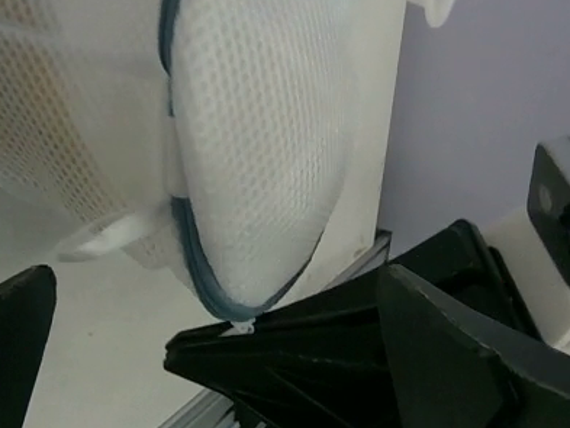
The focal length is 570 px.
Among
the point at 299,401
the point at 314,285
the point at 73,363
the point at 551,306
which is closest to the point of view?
the point at 551,306

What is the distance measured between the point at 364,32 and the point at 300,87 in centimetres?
45.9

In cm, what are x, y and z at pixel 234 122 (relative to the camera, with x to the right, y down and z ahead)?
(-1.4, -2.5, 15.5)

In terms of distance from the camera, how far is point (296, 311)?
0.736 feet

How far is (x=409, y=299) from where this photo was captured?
0.124 meters

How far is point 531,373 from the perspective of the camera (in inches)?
3.19

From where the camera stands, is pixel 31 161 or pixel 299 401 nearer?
pixel 31 161

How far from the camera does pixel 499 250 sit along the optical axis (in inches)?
9.06

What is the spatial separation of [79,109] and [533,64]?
0.657 m

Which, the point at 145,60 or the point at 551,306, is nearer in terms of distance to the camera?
the point at 145,60

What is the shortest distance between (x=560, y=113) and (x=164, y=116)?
0.661m

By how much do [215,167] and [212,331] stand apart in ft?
0.294

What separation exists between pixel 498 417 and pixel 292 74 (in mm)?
114

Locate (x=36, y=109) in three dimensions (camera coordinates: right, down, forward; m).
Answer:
(-0.079, -0.033, 0.173)

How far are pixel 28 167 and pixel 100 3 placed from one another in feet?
0.233

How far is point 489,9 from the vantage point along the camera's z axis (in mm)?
697

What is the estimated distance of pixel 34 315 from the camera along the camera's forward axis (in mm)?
128

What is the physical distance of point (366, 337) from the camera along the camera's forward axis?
8.42 inches

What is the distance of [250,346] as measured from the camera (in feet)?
0.714

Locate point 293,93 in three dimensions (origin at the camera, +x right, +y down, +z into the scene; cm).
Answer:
(0.3, -3.7, 17.1)

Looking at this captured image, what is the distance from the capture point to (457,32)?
72.2 cm

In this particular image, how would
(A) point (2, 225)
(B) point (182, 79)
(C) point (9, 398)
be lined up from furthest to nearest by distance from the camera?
1. (A) point (2, 225)
2. (B) point (182, 79)
3. (C) point (9, 398)

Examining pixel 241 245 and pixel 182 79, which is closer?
pixel 182 79
